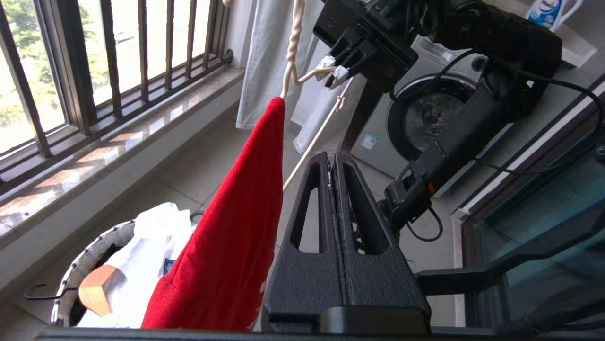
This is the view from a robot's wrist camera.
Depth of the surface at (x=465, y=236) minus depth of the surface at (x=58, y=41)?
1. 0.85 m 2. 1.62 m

1

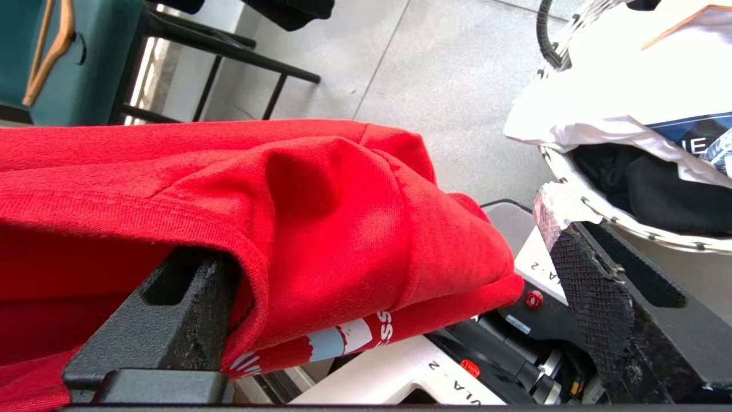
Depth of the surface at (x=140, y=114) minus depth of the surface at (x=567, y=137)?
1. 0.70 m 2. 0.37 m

1

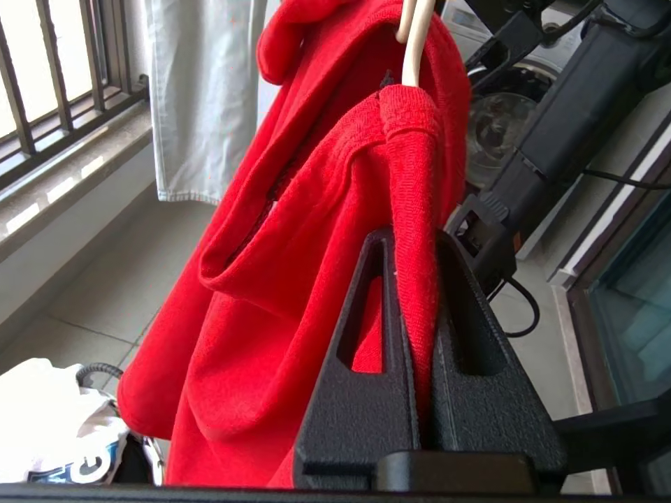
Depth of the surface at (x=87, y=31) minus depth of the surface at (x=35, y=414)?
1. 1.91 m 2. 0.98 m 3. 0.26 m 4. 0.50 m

4

